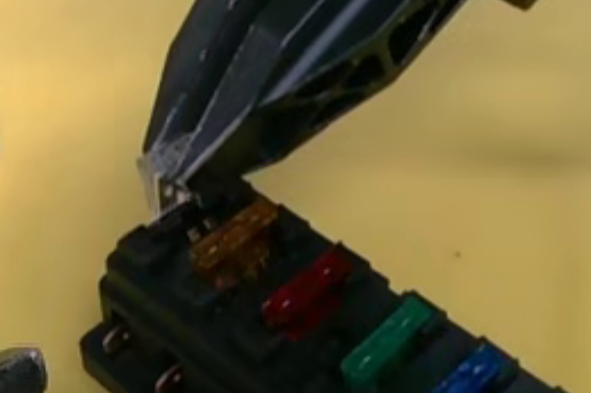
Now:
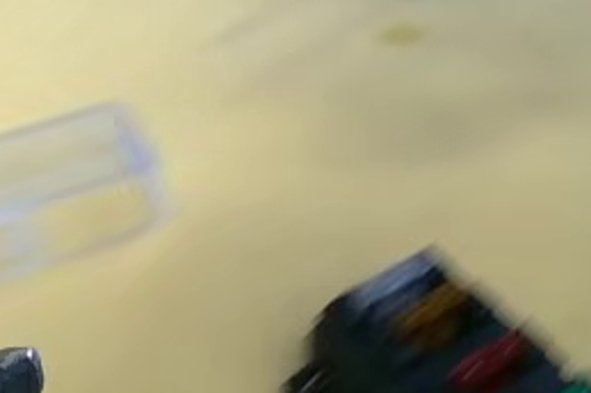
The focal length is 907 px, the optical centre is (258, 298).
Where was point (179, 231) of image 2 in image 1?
[15, 156]
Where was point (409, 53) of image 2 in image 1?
out of view
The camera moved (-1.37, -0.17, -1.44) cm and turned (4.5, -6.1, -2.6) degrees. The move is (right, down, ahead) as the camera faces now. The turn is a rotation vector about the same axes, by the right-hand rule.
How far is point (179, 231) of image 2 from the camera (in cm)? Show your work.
Match in image 1: (15, 156)
Lens distortion: small
With the camera's turn undone = (15, 156) rotated by (-4.5, 6.1, 2.6) degrees = (123, 222)
Parallax in x = 123 - 179 = -56 px
Pixels from centre = 123 - 258 = -135 px
Depth = (focal length × move right - pixels from centre × move ahead) / parallax = (907 × (-1.37) - (-135) × (-1.44)) / (-56) = (-1242.59 - 194.4) / (-56) = -1436.99 / (-56) = 25.7 cm
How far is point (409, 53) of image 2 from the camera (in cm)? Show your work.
Match in image 1: out of view, so can't triangulate
Estimated depth ≈ 32.2 cm
